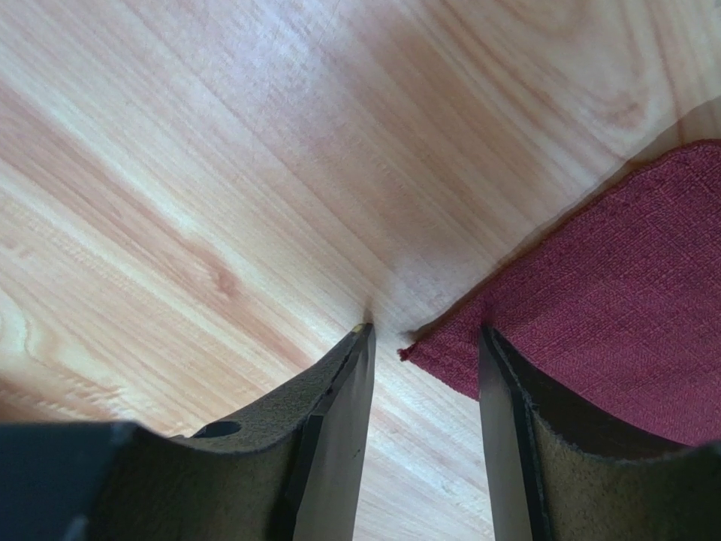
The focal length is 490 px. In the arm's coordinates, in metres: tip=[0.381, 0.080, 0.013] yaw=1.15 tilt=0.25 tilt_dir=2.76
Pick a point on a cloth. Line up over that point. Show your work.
Cloth: pixel (703, 303)
Going straight down, the gripper lands at: (425, 336)
Error right in the image ≈ 0.080 m
Error up in the image ≈ 0.015 m
Image right, in the arm's axes = (cos(yaw), sin(yaw)) = (cos(1.15), sin(1.15)) = (0.408, 0.913)
Image up, in the arm's axes = (-sin(yaw), cos(yaw)) = (-0.913, 0.408)
Move = error right × image right + error up × image up = 0.080 × (0.408, 0.913) + 0.015 × (-0.913, 0.408) = (0.019, 0.079) m
Target = tip + move = (0.381, 0.080) + (0.019, 0.079) = (0.400, 0.159) m
Distance to move = √(0.019² + 0.079²) = 0.081 m
Lined up to begin with (within 0.02 m)? 0.081 ≥ 0.02, so no
